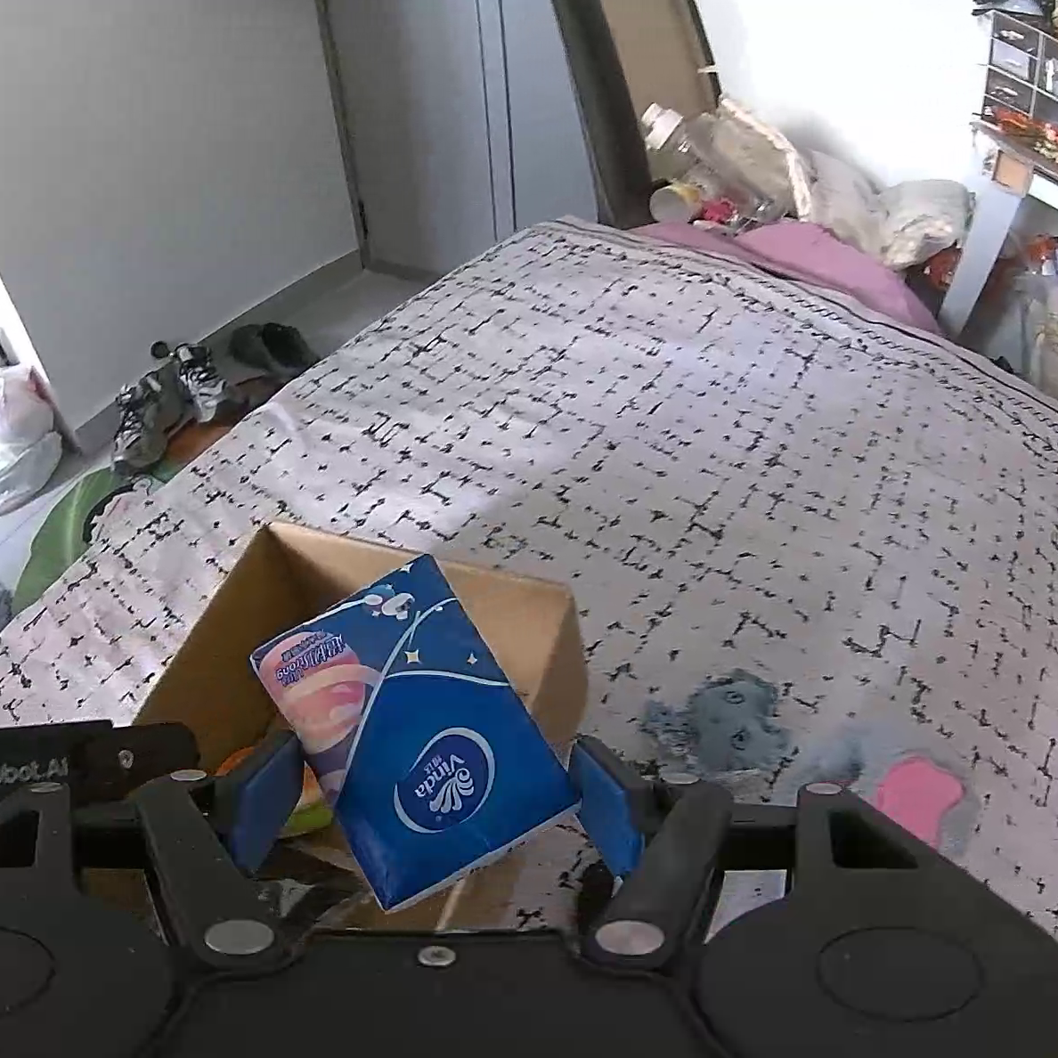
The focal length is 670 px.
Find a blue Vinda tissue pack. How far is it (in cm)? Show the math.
Position in the image: (434, 768)
Opposite edges: (319, 784), (506, 678)
Apparent size = √((506 − 319)² + (784 − 678)²) = 215 px
True size ≈ 4.3 cm
Distance = focal length × true size / apparent size = 670 × 4.3 / 215 = 13.4 cm
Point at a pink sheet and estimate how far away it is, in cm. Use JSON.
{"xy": [805, 253], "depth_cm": 61.5}
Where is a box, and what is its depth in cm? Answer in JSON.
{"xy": [290, 571], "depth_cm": 33.1}
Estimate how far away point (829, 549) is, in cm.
35.8
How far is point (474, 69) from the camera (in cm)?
107.5
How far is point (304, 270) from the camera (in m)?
1.559
